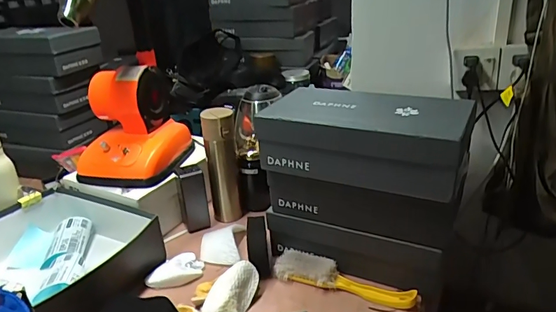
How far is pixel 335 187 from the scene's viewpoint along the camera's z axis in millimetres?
634

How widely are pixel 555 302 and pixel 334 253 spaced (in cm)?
62.9

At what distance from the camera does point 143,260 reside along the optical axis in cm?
72.9

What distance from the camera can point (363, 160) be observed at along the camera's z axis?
58.2 centimetres

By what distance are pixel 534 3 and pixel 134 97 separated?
2.552 feet

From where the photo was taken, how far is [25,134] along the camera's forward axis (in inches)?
44.08

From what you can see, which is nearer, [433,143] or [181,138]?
[433,143]

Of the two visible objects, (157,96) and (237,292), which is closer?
(237,292)

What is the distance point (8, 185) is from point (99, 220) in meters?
0.187

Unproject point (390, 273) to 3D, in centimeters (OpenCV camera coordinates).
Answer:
(18.1, 18.9, 67.7)

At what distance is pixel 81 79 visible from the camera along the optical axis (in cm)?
105.3

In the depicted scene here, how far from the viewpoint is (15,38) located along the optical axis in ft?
3.185

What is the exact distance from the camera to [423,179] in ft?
1.804

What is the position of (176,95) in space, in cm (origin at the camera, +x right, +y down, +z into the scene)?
(-27.4, -16.3, 113.3)

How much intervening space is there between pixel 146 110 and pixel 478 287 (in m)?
0.821

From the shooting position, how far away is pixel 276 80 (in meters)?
1.214

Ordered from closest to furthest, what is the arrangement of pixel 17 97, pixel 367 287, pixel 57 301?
pixel 57 301
pixel 367 287
pixel 17 97

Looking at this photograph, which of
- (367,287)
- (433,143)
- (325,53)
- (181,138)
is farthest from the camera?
(325,53)

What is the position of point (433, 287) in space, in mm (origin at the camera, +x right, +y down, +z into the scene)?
(238, 201, 645)

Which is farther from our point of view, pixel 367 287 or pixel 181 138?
pixel 181 138

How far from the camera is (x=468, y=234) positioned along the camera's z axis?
978 millimetres

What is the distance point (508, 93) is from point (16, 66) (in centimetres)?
109.1

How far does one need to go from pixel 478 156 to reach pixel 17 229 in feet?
3.243
